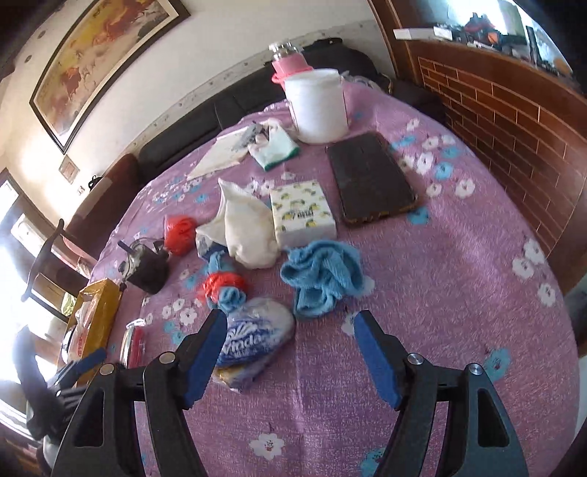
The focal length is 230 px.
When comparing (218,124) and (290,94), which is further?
(218,124)

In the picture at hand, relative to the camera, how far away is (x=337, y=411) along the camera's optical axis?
0.121 m

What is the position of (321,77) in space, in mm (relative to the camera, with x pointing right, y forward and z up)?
(42, 232, 235)

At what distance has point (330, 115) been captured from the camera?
276mm

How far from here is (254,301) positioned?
17.7 centimetres

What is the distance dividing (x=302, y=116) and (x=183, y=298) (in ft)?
0.970

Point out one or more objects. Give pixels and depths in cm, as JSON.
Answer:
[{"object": "lemon-print tissue pack", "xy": [301, 212], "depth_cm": 20.4}, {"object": "crumpled blue cloth", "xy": [322, 275], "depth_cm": 15.6}, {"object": "plastic-wrapped Vinda tissue pack", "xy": [253, 338], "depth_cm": 15.4}, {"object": "white tub", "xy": [319, 106], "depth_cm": 26.3}, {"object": "white cloth", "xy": [246, 227], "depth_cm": 22.0}, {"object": "dark flat case", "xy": [370, 184], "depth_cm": 21.7}]

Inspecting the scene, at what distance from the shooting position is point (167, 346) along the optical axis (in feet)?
0.710

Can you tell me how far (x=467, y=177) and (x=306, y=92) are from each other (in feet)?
0.745

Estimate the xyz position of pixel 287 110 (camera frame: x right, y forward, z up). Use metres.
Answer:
(-0.006, 0.479, 0.354)

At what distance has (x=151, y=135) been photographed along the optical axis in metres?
1.478

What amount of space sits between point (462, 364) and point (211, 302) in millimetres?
215

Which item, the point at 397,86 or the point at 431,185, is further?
the point at 397,86

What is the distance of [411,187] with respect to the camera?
0.627 feet

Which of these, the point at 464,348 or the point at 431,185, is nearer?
the point at 464,348

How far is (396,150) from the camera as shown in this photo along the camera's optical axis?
23.5cm

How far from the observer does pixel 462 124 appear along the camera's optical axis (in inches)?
24.89

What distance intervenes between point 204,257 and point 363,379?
0.683 feet
